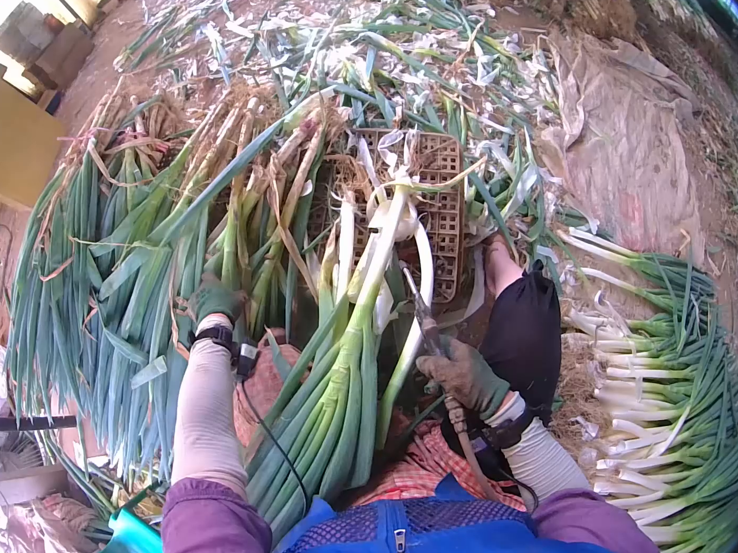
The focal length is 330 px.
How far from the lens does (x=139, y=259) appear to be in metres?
0.535

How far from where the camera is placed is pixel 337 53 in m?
0.985

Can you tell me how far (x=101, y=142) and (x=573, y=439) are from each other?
1441 mm

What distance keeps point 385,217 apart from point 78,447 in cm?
142.1

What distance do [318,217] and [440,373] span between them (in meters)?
0.430

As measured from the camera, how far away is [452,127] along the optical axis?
0.934 m

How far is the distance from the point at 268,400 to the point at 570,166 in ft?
3.727

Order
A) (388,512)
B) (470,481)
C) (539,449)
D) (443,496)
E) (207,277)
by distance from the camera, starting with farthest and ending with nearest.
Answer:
(207,277)
(470,481)
(539,449)
(443,496)
(388,512)

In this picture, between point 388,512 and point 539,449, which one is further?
point 539,449

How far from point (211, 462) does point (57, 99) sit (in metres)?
2.459

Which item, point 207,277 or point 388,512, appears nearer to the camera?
point 388,512

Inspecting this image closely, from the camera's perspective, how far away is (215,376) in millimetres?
371

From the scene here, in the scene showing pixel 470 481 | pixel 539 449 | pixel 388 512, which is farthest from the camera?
pixel 470 481

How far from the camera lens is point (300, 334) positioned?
0.659 m

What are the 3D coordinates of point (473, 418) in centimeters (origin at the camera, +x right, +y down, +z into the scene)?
(14.6, 18.9, 39.4)

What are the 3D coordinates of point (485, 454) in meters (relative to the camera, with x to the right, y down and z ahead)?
(0.170, 0.243, 0.382)

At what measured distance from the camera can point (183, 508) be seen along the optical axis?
0.647ft

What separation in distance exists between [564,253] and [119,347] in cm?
119.2

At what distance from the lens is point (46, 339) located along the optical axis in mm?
465

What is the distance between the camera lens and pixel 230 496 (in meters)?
0.229

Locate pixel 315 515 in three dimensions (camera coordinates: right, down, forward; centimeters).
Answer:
(-5.3, 29.2, 31.3)

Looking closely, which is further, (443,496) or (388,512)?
(443,496)

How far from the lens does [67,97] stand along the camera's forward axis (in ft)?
3.830
